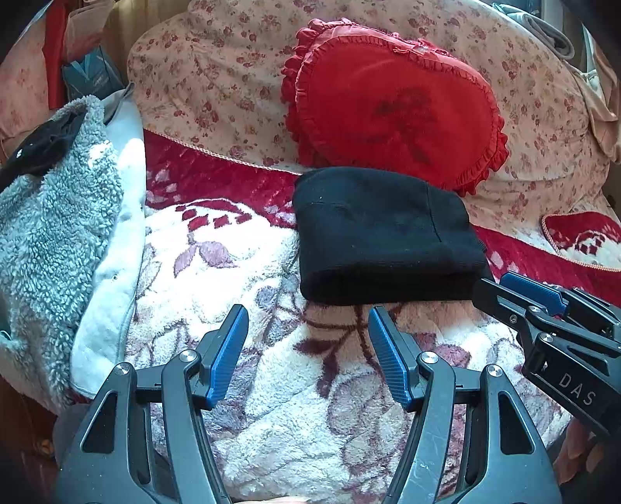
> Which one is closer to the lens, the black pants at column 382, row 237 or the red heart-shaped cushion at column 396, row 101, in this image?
black pants
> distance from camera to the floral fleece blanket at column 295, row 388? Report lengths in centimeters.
16.9
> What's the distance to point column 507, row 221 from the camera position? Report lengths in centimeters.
39.1
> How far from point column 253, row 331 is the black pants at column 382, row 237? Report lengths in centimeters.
13.6
